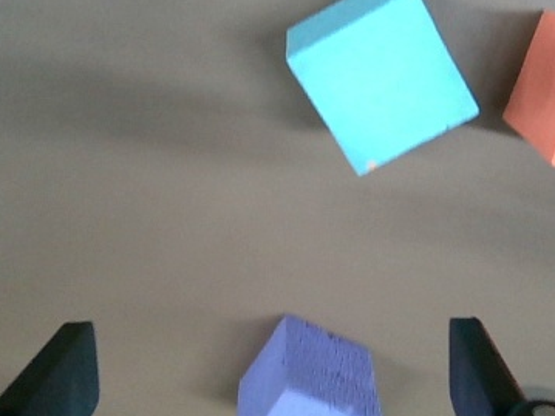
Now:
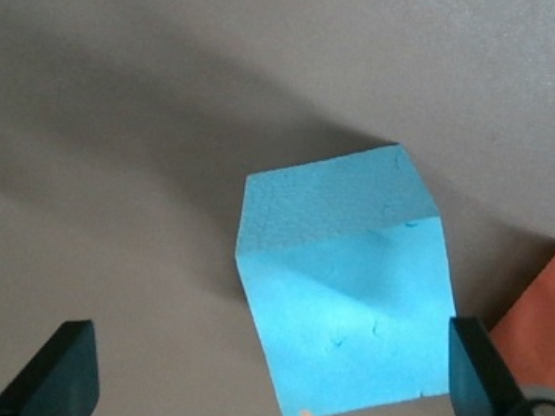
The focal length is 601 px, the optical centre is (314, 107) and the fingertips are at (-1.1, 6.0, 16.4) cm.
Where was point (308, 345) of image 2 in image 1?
[356, 109]
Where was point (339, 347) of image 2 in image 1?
[379, 105]
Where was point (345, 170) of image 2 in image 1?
out of view
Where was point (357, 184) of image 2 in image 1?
out of view
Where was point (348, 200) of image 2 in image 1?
[356, 6]
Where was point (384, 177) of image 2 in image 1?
out of view
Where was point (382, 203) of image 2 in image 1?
out of view
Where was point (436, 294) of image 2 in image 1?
[432, 44]
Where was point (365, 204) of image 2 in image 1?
[368, 3]
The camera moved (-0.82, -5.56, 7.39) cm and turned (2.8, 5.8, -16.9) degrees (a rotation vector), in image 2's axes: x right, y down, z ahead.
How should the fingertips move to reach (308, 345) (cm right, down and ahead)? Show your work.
Match in image 1: (356, 109)
Lens distortion: small
Without the rotation = (356, 109) rotated by (-2.8, -5.8, 16.9) degrees = (289, 141)
Parallax in y = 141 - 345 = -204 px
Pixels from centre = 141 - 107 = 34 px
Depth = (focal length × move down - pixels from centre × move ahead) / parallax = (601 × (-5.56) - 34 × 7.39) / (-204) = (-3341.56 - 251.26) / (-204) = -3592.82 / (-204) = 17.6 cm
Right of the camera = (x - centre x) × depth / focal length = (308 - 314) × 17.6 / 601 = -0.2 cm
Down from the camera = (y - centre y) × depth / focal length = (345 - 107) × 17.6 / 601 = 7.0 cm
From the fingertips = (right, down, depth) - fingertips = (-0.2, 7.0, 17.6) - (-1.1, 6.0, 16.4) = (0.9, 1.0, 1.2) cm
Would the fingertips close on that exact spot? maybe
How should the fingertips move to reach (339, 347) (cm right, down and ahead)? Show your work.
Match in image 1: (379, 105)
Lens distortion: small
Without the rotation = (379, 105) rotated by (-2.8, -5.8, 16.9) degrees = (312, 144)
Parallax in y = 144 - 347 = -203 px
Pixels from centre = 144 - 107 = 37 px
Depth = (focal length × move down - pixels from centre × move ahead) / parallax = (601 × (-5.56) - 37 × 7.39) / (-203) = (-3341.56 - 273.43) / (-203) = -3614.99 / (-203) = 17.8 cm
Right of the camera = (x - centre x) × depth / focal length = (339 - 314) × 17.8 / 601 = 0.7 cm
Down from the camera = (y - centre y) × depth / focal length = (347 - 107) × 17.8 / 601 = 7.1 cm
From the fingertips = (right, down, depth) - fingertips = (0.7, 7.1, 17.8) - (-1.1, 6.0, 16.4) = (1.8, 1.1, 1.4) cm
Would the fingertips close on that exact spot? maybe
